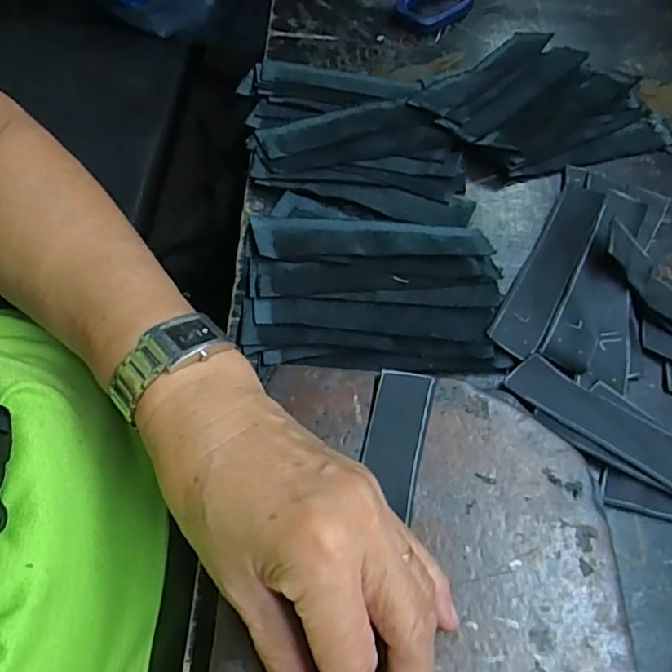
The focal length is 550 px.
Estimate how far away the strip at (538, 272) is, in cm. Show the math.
Edges: (589, 191), (506, 352)
Actual size: about 10.5 cm
Size in the image = sqrt((589 - 506)^2 + (352 - 191)^2) = 181 px
Depth = focal length * actual size / size in the image = 550 * 10.5 / 181 = 31.9 cm
